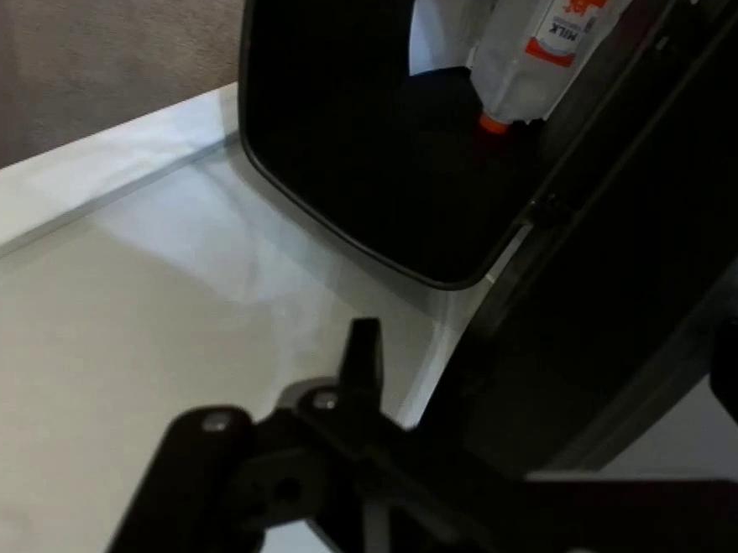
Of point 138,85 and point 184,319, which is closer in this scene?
point 184,319

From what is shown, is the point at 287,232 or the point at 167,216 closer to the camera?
the point at 167,216

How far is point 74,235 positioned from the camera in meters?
0.48

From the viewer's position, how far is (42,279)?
0.45 m

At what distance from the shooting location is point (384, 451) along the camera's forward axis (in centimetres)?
9.3

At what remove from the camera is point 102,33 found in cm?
123.6

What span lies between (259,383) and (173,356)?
6.3 centimetres

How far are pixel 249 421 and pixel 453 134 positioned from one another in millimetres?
687

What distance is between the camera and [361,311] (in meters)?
0.56

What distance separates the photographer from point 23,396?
0.39 metres

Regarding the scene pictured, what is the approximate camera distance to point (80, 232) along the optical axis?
483 millimetres

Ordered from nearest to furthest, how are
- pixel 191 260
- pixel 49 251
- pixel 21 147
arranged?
pixel 49 251 < pixel 191 260 < pixel 21 147

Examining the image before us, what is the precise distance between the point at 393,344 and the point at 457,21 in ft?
1.60

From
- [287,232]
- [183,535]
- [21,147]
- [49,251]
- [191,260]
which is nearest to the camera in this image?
[183,535]

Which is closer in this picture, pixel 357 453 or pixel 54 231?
pixel 357 453

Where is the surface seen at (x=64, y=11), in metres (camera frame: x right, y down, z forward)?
(-0.571, -0.503, 1.248)

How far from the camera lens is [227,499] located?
97 mm

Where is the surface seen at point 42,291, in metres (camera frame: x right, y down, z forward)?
(-0.217, 0.010, 0.440)

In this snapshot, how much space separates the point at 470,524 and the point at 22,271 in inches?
17.36

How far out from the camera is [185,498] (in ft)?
0.30

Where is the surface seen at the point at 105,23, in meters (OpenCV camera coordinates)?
(-0.487, -0.472, 1.222)

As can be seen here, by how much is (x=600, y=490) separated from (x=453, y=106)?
75.4 cm

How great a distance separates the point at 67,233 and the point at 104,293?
0.185 feet
